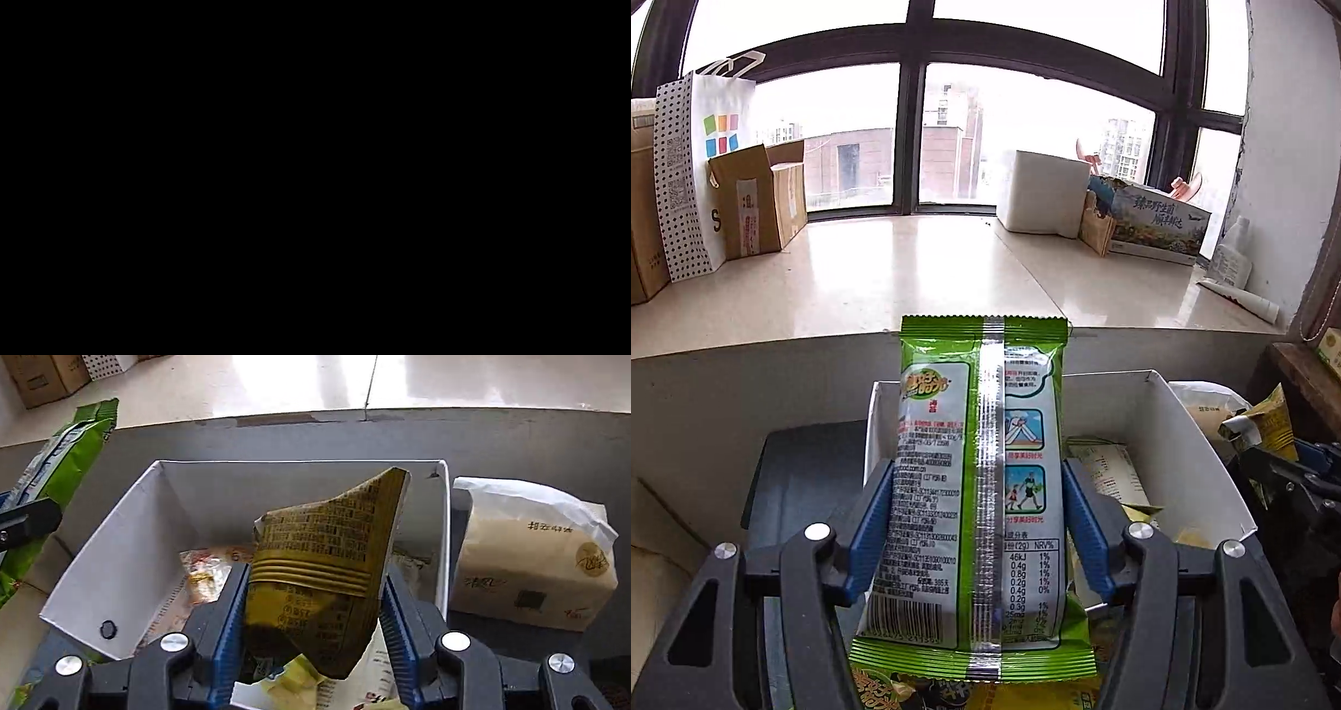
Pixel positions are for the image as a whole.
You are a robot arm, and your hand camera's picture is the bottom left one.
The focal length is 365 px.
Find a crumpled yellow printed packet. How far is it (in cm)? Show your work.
Position in the image: (330, 544)
Edge pixels: (255, 548), (383, 577)
Size in the image = sqrt((383 - 255)^2 + (577 - 548)^2) = 131 px
True size ≈ 4.0 cm
Distance from the camera = focal length * true size / size in the image = 365 * 4.0 / 131 = 11.1 cm
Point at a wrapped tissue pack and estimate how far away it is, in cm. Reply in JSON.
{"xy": [531, 562], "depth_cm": 22.8}
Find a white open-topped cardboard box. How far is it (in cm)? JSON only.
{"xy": [129, 544], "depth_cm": 32.4}
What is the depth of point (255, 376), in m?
0.472
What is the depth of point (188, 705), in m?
0.063
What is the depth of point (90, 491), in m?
0.552
